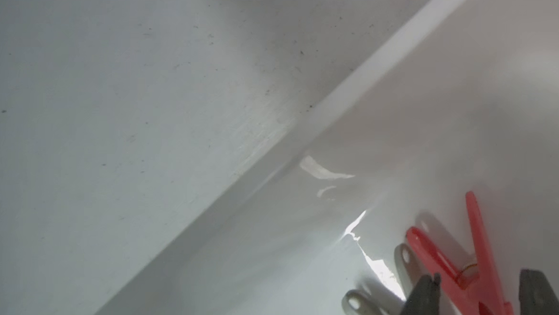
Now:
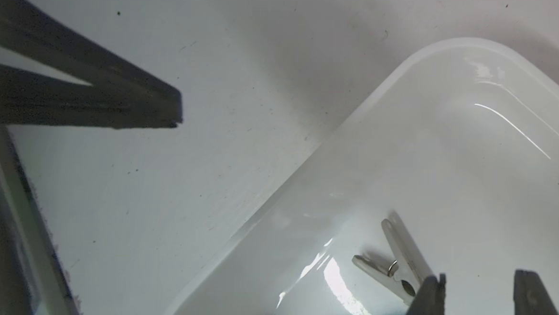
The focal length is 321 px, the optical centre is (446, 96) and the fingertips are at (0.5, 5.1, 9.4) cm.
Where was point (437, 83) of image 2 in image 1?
[498, 31]
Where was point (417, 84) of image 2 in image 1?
[467, 28]
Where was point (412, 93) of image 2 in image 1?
[461, 41]
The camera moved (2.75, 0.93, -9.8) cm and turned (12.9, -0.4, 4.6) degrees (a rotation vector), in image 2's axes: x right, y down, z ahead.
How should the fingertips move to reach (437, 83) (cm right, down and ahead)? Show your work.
In image 1: (498, 31)
Lens distortion: small
Without the rotation = (498, 31) rotated by (-12.9, 0.4, -4.6) degrees = (497, 100)
Parallax in x = 497 - 437 = 60 px
Pixels from centre = 497 - 446 = 51 px
Depth = (focal length · move right - pixels from centre · move ahead) / parallax = (321 · 2.75 - 51 · (-9.8)) / 60 = (882.75 - (-499.8)) / 60 = 1382.55 / 60 = 23.0 cm
Right of the camera = (x - centre x) · depth / focal length = (437 - 446) · 23.0 / 321 = -0.6 cm
Down from the camera = (y - centre y) · depth / focal length = (83 - 96) · 23.0 / 321 = -0.9 cm
Offset = (right, down, depth) - fingertips = (-0.6, -0.9, 23.0) - (0.5, 5.1, 9.4) = (-1.1, -6.0, 13.6) cm
Between the fingers? no
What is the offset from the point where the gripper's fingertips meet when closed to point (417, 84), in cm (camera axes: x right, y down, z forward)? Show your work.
In image 1: (467, 28)
Lens distortion: small
Without the rotation = (467, 28) rotated by (-12.9, 0.4, -4.6) degrees = (466, 100)
Parallax in x = 466 - 417 = 49 px
Pixels from centre = 466 - 446 = 20 px
Depth = (focal length · move right - pixels from centre · move ahead) / parallax = (321 · 2.75 - 20 · (-9.8)) / 49 = (882.75 - (-196)) / 49 = 1078.75 / 49 = 22.0 cm
Right of the camera = (x - centre x) · depth / focal length = (417 - 446) · 22.0 / 321 = -2.0 cm
Down from the camera = (y - centre y) · depth / focal length = (84 - 96) · 22.0 / 321 = -0.8 cm
Offset = (right, down, depth) - fingertips = (-2.0, -0.8, 22.0) - (0.5, 5.1, 9.4) = (-2.5, -5.9, 12.6) cm
Between the fingers? no
